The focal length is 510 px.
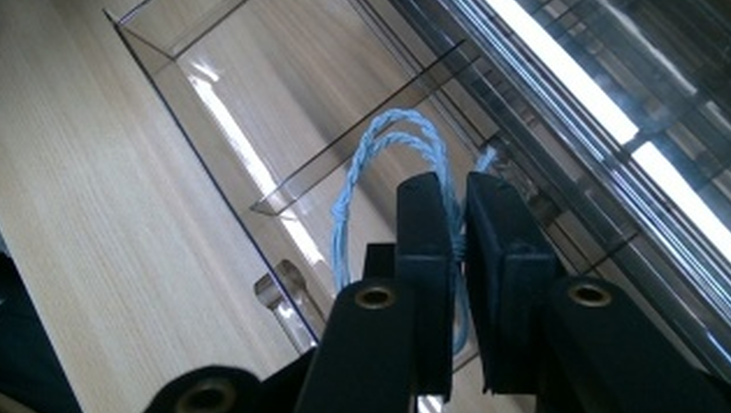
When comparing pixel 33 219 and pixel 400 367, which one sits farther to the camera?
pixel 33 219

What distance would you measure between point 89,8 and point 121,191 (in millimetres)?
110

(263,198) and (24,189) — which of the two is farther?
(24,189)

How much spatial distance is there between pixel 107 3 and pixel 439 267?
0.29 m

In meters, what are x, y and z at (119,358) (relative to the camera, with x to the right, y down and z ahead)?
(-0.115, 0.071, 0.253)

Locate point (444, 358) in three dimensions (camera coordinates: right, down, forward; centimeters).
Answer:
(1.2, 2.3, 7.8)

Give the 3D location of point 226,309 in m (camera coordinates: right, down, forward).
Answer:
(-0.064, 0.048, 0.245)

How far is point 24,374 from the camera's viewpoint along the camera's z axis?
1.147 feet

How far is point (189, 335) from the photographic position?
24.7 centimetres

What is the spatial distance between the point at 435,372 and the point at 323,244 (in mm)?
164

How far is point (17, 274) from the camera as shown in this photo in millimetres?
523

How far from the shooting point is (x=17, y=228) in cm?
27.6

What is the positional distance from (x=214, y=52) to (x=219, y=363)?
0.509 ft

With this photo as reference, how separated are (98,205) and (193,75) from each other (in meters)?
0.08

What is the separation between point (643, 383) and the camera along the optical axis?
52mm

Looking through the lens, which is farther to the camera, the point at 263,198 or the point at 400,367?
the point at 263,198

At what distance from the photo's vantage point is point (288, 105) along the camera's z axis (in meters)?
0.25

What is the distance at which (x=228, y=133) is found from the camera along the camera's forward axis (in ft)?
0.85

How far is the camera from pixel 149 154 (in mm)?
266

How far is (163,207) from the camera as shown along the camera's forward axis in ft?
0.85

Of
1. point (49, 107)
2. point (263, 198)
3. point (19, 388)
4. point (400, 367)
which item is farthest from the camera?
point (19, 388)

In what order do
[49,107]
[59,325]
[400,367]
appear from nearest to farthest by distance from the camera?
[400,367] → [59,325] → [49,107]

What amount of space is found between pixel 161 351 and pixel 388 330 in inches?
8.47
